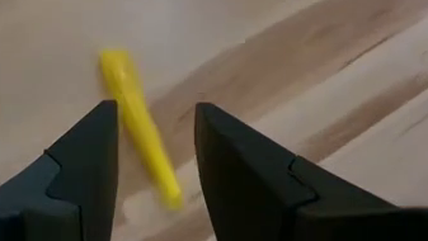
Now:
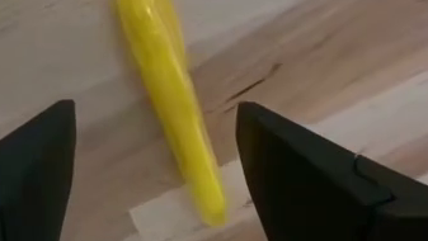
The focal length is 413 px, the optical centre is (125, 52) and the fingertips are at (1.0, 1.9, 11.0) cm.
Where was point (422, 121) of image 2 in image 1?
[298, 131]
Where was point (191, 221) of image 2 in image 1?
[160, 211]
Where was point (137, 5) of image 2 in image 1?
[115, 71]
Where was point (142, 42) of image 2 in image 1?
[121, 93]
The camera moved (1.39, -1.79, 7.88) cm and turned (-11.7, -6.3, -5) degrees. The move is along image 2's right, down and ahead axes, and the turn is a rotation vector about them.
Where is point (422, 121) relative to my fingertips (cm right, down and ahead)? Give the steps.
Same point in image 1: (298, 131)
Lens distortion: small
Without the rotation = (298, 131) rotated by (11.7, 6.3, 5) degrees = (345, 65)
Disparity in x = 345 - 422 = -77 px
Pixels from centre = 345 - 125 = 220 px
Depth = (focal length · move right - pixels from centre · move ahead) / disparity = (413 · 1.39 - 220 · 7.88) / (-77) = (574.07 - 1733.6) / (-77) = -1159.53 / (-77) = 15.1 cm
Right of the camera ≈ 11.0 cm
Down from the camera ≈ 2.6 cm
From the fingertips = (right, down, depth) - fingertips = (11.0, 2.6, 15.1) - (1.0, 1.9, 11.0) = (10.0, 0.7, 4.1) cm
Between the fingers? no
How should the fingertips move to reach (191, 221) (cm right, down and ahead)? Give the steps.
Same point in image 1: (160, 211)
Lens distortion: small
Without the rotation = (160, 211) rotated by (11.7, 6.3, 5) degrees = (193, 126)
Disparity in y = 126 - 221 = -95 px
Pixels from centre = 126 - 52 = 74 px
Depth = (focal length · move down - pixels from centre · move ahead) / disparity = (413 · (-1.79) - 74 · 7.88) / (-95) = (-739.27 - 583.12) / (-95) = -1322.39 / (-95) = 13.9 cm
Right of the camera = (x - centre x) · depth / focal length = (191 - 125) · 13.9 / 413 = 2.2 cm
Down from the camera = (y - centre y) · depth / focal length = (221 - 52) · 13.9 / 413 = 5.7 cm
From the fingertips = (right, down, depth) - fingertips = (2.2, 5.7, 13.9) - (1.0, 1.9, 11.0) = (1.2, 3.8, 2.9) cm
Between the fingers? no
